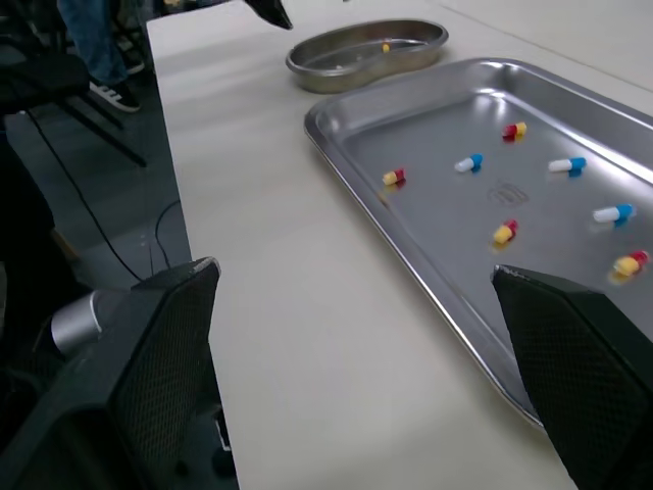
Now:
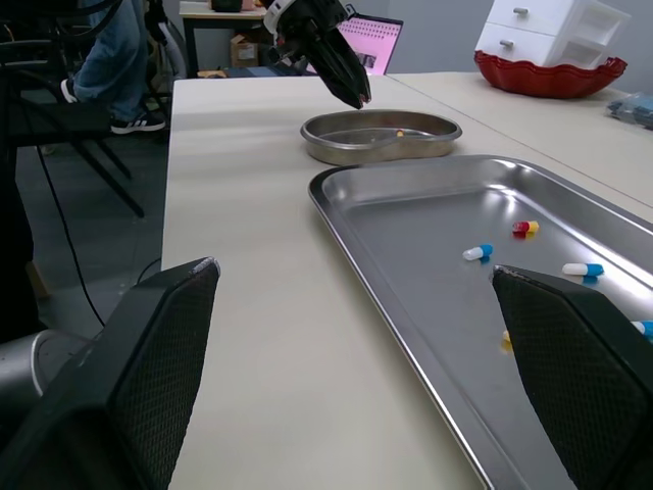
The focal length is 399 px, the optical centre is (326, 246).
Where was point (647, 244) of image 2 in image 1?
[628, 130]
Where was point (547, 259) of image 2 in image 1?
[535, 160]
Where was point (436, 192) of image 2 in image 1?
[426, 106]
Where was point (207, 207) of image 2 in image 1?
[213, 158]
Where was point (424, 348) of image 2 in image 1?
[422, 260]
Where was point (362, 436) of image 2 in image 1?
[380, 336]
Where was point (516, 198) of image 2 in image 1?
[505, 100]
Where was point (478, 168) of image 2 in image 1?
[465, 75]
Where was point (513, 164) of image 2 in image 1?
[500, 64]
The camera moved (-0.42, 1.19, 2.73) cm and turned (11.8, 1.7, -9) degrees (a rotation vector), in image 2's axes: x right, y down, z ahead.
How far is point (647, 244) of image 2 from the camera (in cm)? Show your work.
In image 1: (628, 130)
Lens distortion: small
With the camera's turn undone = (628, 130) rotated by (-11.8, -1.7, 9) degrees = (610, 261)
Shift in x = 610 - 647 = -37 px
Pixels from centre = 610 - 326 = 284 px
Depth = (focal length * move right - pixels from centre * move ahead) / shift = (399 * (-0.42) - 284 * 2.73) / (-37) = (-167.58 - 775.32) / (-37) = -942.9 / (-37) = 25.5 cm
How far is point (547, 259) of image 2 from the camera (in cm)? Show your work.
In image 1: (535, 160)
Lens distortion: small
With the camera's turn undone = (535, 160) rotated by (-11.8, -1.7, 9) degrees = (521, 275)
Shift in x = 521 - 547 = -26 px
Pixels from centre = 521 - 326 = 195 px
Depth = (focal length * move right - pixels from centre * move ahead) / shift = (399 * (-0.42) - 195 * 2.73) / (-26) = (-167.58 - 532.35) / (-26) = -699.93 / (-26) = 26.9 cm
